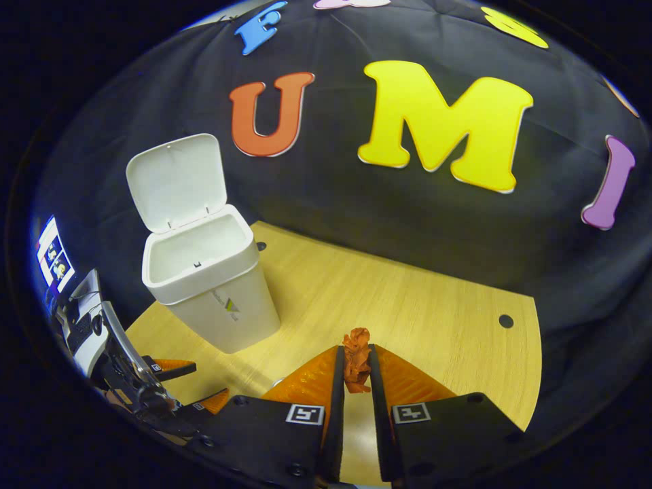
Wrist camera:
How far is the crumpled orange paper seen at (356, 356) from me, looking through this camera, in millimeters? 119
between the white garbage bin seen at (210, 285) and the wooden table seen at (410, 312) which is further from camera wooden table
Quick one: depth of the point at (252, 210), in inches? 31.3
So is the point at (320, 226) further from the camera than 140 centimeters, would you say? No.
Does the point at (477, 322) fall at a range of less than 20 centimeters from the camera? No.
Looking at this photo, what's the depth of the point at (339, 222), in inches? 24.9
